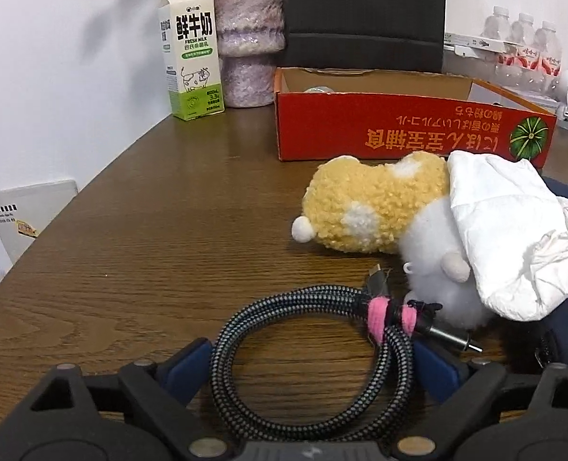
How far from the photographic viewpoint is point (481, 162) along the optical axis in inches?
7.12

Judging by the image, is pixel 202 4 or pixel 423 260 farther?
pixel 202 4

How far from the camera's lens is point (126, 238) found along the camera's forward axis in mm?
258

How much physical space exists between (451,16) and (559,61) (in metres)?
0.250

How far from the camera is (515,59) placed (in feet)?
1.731

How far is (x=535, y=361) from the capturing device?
13.6 cm

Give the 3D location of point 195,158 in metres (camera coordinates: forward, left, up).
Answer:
(0.390, 0.101, 0.082)

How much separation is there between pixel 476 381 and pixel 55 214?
1.049 m

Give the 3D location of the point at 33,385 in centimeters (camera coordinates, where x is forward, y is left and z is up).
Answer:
(14.4, 13.9, -7.9)

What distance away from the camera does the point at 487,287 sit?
0.125 metres

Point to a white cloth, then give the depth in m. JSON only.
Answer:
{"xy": [511, 230], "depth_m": 0.138}

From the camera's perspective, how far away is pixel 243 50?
0.517m

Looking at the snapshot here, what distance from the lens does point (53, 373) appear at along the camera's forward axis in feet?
0.257

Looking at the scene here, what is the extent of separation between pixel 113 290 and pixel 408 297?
0.177 meters

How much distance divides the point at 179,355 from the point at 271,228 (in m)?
0.145

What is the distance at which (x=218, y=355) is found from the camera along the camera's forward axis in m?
0.143

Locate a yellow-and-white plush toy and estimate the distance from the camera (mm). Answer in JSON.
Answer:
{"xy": [372, 206], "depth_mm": 187}

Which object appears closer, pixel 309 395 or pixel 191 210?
pixel 309 395

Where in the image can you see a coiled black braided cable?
(315, 363)

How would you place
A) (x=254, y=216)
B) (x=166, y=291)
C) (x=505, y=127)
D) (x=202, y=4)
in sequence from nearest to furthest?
(x=166, y=291), (x=254, y=216), (x=505, y=127), (x=202, y=4)
